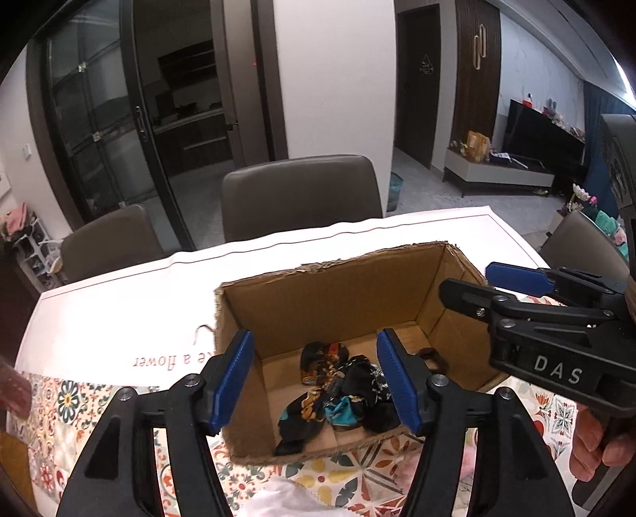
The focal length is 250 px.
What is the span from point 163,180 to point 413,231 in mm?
1343

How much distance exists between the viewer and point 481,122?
70.67 inches

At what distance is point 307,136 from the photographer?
3.628 ft

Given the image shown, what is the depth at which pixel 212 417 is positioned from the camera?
0.07m

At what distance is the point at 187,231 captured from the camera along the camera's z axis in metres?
1.46

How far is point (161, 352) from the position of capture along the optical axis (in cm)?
31.3

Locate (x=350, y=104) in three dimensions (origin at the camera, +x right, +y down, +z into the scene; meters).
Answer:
(0.178, -0.829, 1.009)

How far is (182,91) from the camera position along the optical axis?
2246 mm

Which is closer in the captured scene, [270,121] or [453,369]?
[453,369]

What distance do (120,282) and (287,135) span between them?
100.4cm

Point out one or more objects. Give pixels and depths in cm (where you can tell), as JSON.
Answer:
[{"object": "open cardboard box", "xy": [330, 294], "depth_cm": 23.5}, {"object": "dark brown hair tie", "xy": [433, 358]}]

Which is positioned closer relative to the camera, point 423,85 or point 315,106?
point 315,106

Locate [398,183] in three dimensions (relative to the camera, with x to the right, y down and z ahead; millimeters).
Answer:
(620, -645, 1661)

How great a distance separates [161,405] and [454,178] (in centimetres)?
268.8

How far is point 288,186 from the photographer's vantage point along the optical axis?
20.71 inches

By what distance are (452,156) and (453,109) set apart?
1.678 feet

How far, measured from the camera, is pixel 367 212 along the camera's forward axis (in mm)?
568

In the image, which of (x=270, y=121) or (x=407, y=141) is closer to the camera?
(x=270, y=121)
